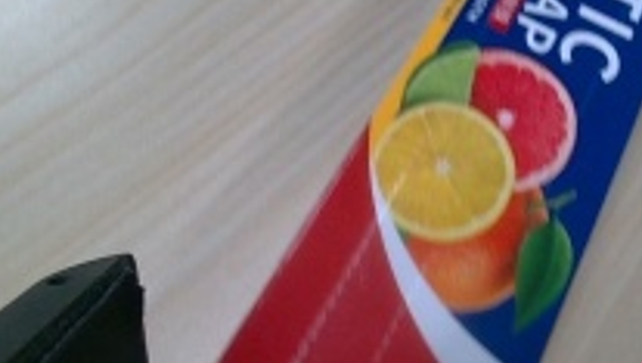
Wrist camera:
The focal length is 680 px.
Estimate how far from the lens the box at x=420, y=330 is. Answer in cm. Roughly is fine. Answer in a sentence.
The range from the camera to the box at x=420, y=330 is 12 centimeters.
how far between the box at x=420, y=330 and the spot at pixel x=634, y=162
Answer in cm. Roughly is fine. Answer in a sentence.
The distance from the box at x=420, y=330 to the spot at pixel x=634, y=162 is 11 centimeters.
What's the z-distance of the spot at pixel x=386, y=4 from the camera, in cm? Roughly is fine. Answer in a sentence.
The estimated depth of the spot at pixel x=386, y=4 from the camera is 23 centimeters.
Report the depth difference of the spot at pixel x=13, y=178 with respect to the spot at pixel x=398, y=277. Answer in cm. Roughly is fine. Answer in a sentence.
Relative to the camera, the spot at pixel x=13, y=178 is deeper than the spot at pixel x=398, y=277 by 7 centimeters.
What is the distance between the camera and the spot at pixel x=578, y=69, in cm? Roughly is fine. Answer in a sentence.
The camera is separated from the spot at pixel x=578, y=69 by 15 centimeters.
